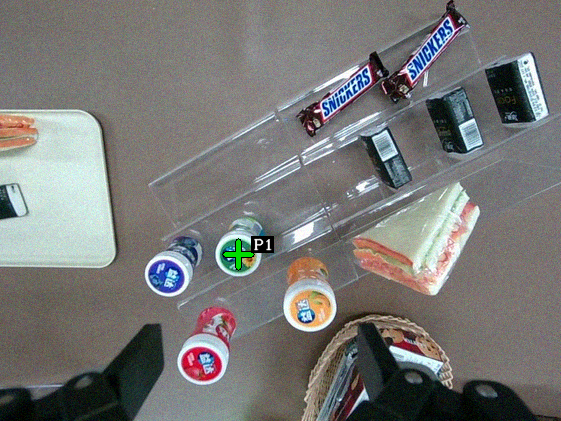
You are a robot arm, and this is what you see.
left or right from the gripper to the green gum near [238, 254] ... left
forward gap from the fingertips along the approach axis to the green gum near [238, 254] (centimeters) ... 25
